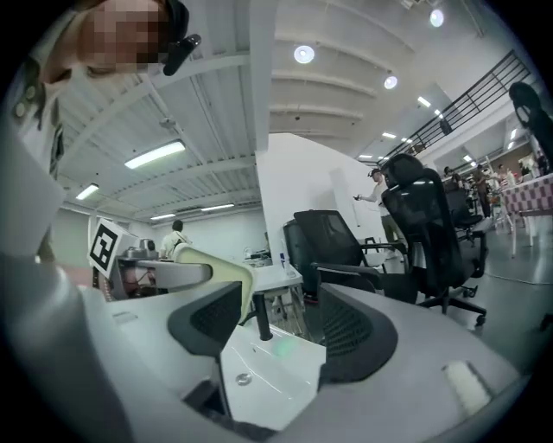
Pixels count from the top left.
Depth estimate for the black faucet located at (259,313), please. Use cm. A rough figure will do. Don't use digits. thirty-seven centimetres
Determine the additional camera distance of the spot at (316,105) over the spot at (302,169). Use cm. A rough figure will do. Don't use digits. one hundred fifty-two centimetres
How far into the scene is the held dish located at (221,275), counting from the camera, in cm? A rough figure will do. Don't use digits. sixteen centimetres
Going by depth from the camera, is the spot at (282,144) the nearer one relative to the spot at (164,230)? Return a boolean. true
Camera-to-spot at (275,108) range, in cm? A rough figure will do. Don't use digits. four hundred sixteen centimetres
Which one is more in the foreground, the spot at (158,227) or the spot at (305,150)? the spot at (305,150)
Determine the distance from the black faucet located at (259,313) to the spot at (275,108). Use cm. A rough figure will do. Don't use digits. five hundred ninety-seven centimetres
